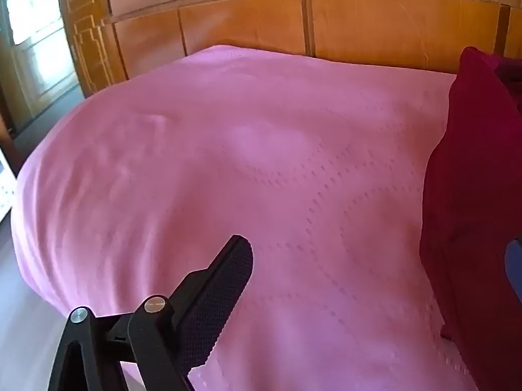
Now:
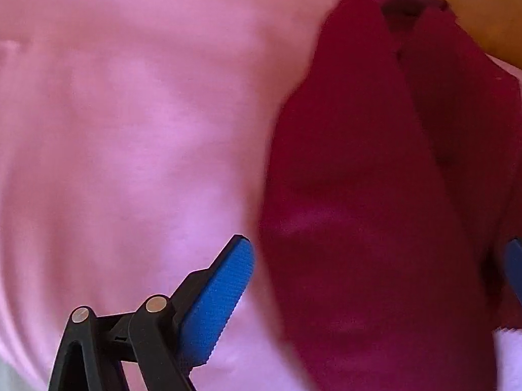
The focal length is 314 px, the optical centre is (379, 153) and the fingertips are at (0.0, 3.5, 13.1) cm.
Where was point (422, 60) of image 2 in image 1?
out of view
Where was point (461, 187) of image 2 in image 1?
out of view
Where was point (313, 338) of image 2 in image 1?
[467, 332]
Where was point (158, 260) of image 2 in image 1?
[334, 278]
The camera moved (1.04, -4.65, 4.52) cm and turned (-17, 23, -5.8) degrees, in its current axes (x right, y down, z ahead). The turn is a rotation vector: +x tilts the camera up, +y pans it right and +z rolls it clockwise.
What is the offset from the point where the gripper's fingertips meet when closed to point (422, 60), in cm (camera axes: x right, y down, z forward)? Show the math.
In image 1: out of view, so can't triangulate
Depth by eye: about 31.3 cm
Right of the camera: about 4.5 cm
Down from the camera: about -9.7 cm
Offset = (right, down, depth) - fingertips = (4.5, -9.7, 31.3) - (0.0, 3.5, 13.1) = (4.5, -13.2, 18.2) cm
Between the fingers? no
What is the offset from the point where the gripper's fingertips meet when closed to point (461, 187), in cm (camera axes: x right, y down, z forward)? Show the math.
In image 1: out of view, so can't triangulate
Depth by eye: about 20.3 cm
Right of the camera: about 5.5 cm
Down from the camera: about 2.3 cm
Offset = (right, down, depth) - fingertips = (5.5, 2.3, 20.3) - (0.0, 3.5, 13.1) = (5.5, -1.2, 7.2) cm
Between the fingers? no
